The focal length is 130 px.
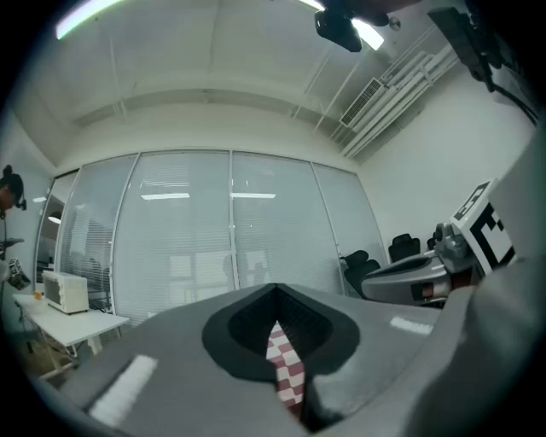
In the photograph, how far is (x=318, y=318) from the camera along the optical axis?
0.201ft

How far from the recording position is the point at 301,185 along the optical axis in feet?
4.674

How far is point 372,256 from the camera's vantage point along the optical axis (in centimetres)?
146.5

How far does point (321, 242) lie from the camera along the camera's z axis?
1247mm

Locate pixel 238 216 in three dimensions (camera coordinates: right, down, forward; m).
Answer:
(-0.296, -0.027, 1.065)

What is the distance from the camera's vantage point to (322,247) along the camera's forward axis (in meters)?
1.238

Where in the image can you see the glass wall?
(225,239)

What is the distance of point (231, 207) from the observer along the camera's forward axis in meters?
1.067

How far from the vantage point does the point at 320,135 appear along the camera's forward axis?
6.752 feet

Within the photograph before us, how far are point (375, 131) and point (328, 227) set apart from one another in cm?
178.9

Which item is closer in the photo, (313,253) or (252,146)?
(313,253)

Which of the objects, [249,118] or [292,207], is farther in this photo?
[249,118]

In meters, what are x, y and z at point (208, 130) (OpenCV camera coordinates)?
(-0.783, -1.080, 1.275)

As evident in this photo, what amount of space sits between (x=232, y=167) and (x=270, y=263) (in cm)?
97.8

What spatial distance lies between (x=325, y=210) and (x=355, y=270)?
28.01 inches

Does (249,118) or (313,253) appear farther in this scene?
(249,118)

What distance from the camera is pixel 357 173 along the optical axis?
2034 millimetres

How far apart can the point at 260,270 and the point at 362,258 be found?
0.986 metres
